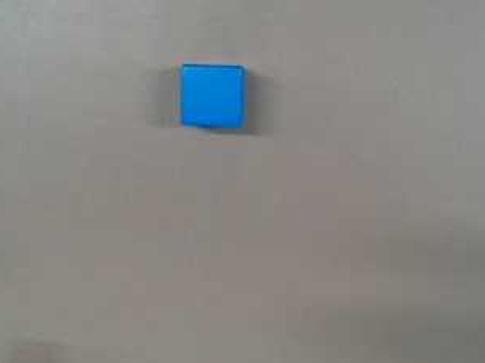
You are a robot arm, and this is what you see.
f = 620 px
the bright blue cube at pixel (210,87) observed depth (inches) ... 19.7
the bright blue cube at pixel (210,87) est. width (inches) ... 2.0
